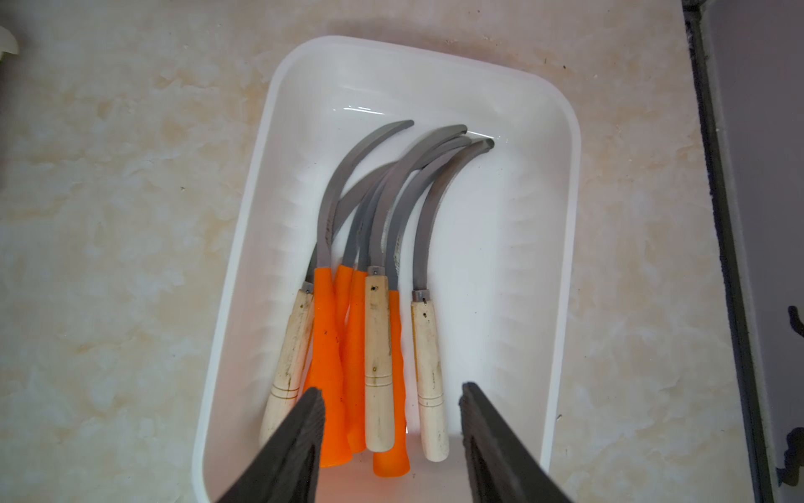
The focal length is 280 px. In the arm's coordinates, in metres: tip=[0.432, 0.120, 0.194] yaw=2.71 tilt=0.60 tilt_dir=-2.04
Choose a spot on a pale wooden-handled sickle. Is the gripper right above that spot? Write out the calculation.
Pale wooden-handled sickle: at (422, 309)
Where the gripper would land: (390, 333)
Error right in the image ≈ 0.029 m
Error up in the image ≈ 0.018 m
Image right, in the arm's axes = (cos(yaw), sin(yaw)) = (cos(2.71), sin(2.71)) = (-0.908, 0.418)
Image up, in the arm's axes = (-sin(yaw), cos(yaw)) = (-0.418, -0.908)
Move = error right × image right + error up × image up = 0.029 × (-0.908, 0.418) + 0.018 × (-0.418, -0.908) = (-0.034, -0.004) m
Target = tip + move = (0.432, 0.120) + (-0.034, -0.004) = (0.398, 0.116) m
Distance to move = √((-0.034)² + (-0.004)²) = 0.034 m
Lined up (within 0.02 m)? 0.034 ≥ 0.02, so no
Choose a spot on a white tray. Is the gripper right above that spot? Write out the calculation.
White tray: at (344, 84)
Where the gripper would land: (390, 333)
Error right in the image ≈ -0.042 m
Error up in the image ≈ 0.205 m
Image right, in the arm's axes = (cos(yaw), sin(yaw)) = (cos(2.71), sin(2.71)) = (-0.908, 0.418)
Image up, in the arm's axes = (-sin(yaw), cos(yaw)) = (-0.418, -0.908)
Move = error right × image right + error up × image up = -0.042 × (-0.908, 0.418) + 0.205 × (-0.418, -0.908) = (-0.048, -0.204) m
Target = tip + move = (0.432, 0.120) + (-0.048, -0.204) = (0.384, -0.084) m
Distance to move = √((-0.048)² + (-0.204)²) = 0.210 m
Lined up (within 0.02 m)? 0.210 ≥ 0.02, so no
